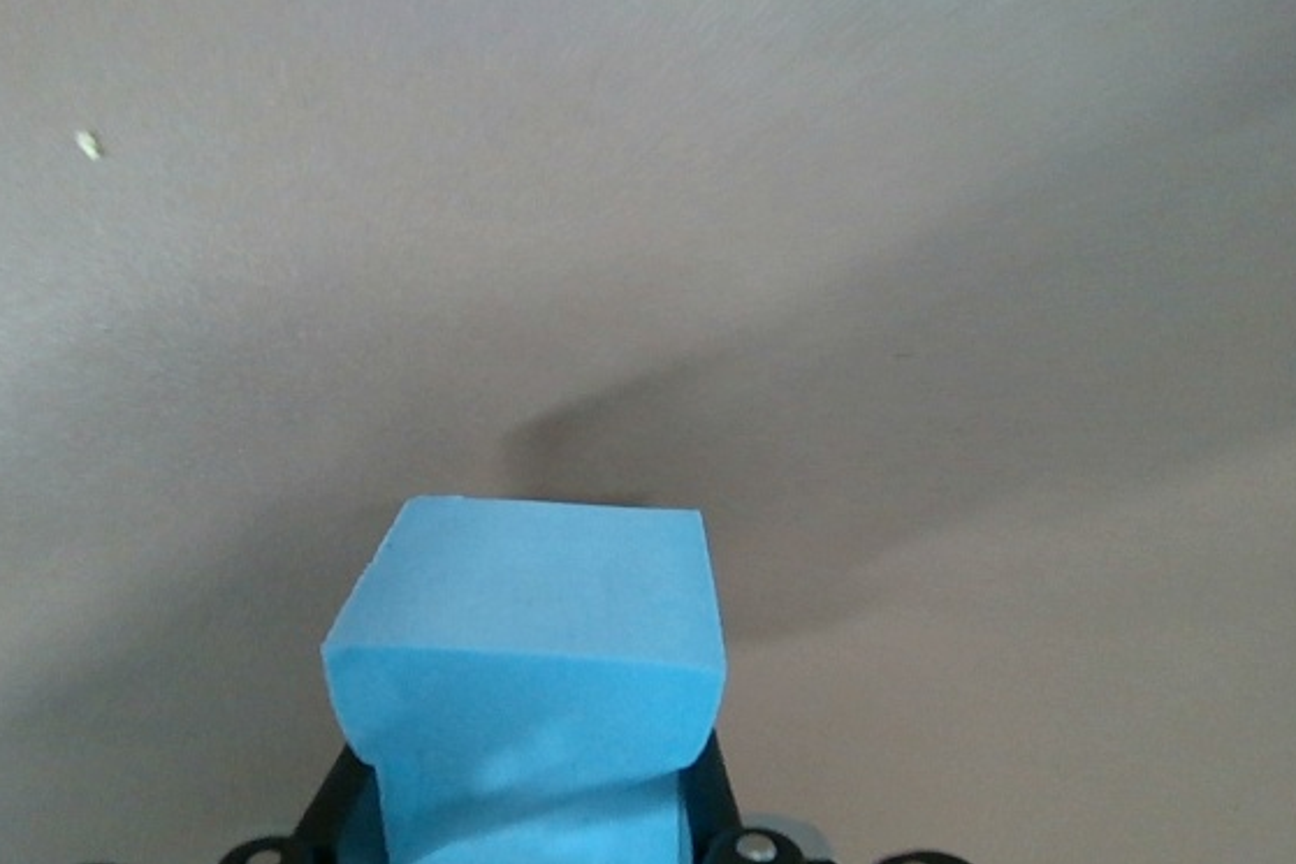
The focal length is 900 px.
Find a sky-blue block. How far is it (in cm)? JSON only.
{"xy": [527, 654], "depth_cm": 13.3}
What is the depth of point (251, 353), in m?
0.216
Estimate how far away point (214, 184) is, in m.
0.203
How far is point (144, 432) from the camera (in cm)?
22.2
